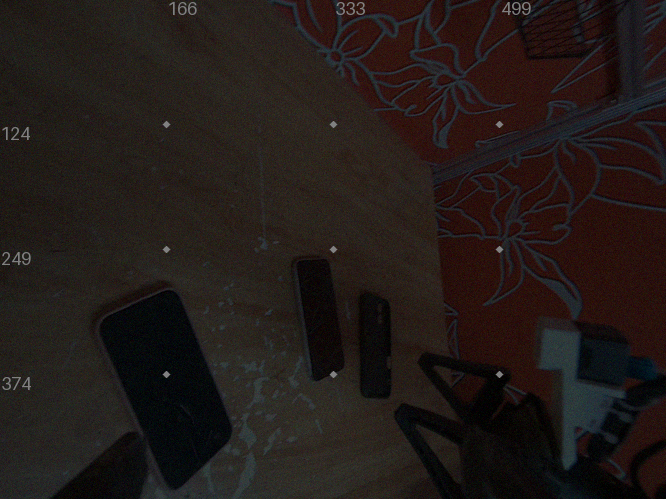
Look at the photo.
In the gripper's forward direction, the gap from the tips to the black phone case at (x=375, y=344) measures 347 mm.
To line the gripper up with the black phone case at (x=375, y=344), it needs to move 128 mm to the right.
